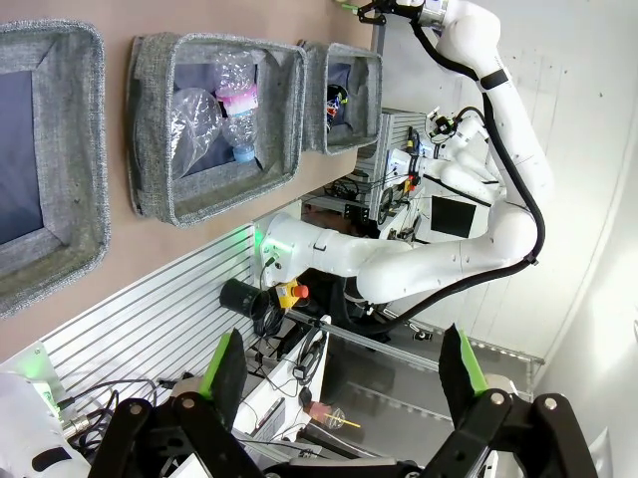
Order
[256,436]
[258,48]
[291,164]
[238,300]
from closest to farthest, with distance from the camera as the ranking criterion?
1. [258,48]
2. [291,164]
3. [238,300]
4. [256,436]

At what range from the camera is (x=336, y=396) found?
10.386ft

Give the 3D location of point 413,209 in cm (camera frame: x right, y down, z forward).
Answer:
(69.4, -27.0, 274.6)

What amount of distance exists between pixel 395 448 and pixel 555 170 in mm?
2940

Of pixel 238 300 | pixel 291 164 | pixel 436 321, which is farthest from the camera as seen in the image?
pixel 436 321

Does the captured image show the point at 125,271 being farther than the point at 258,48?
No

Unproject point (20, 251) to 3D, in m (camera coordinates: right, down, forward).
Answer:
(-0.302, 0.007, 0.268)

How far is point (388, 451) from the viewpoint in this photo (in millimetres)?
2709

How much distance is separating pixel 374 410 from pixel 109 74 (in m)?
3.31

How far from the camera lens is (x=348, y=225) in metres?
2.50

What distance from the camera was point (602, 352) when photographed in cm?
224.2

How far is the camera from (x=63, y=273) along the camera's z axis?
269 mm

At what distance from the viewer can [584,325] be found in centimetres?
279.8

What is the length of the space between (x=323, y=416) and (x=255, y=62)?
1388 millimetres

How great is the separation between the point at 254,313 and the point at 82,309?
1.843ft

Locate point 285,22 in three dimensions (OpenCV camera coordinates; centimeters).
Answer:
(-6.9, -39.7, 55.9)

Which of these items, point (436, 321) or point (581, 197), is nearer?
point (581, 197)

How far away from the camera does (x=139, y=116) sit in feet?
1.13

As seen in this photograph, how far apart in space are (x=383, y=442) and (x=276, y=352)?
7.230ft

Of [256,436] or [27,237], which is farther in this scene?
[256,436]

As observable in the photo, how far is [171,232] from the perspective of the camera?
485 millimetres

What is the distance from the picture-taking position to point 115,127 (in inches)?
13.73

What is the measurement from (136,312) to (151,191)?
1.189 feet
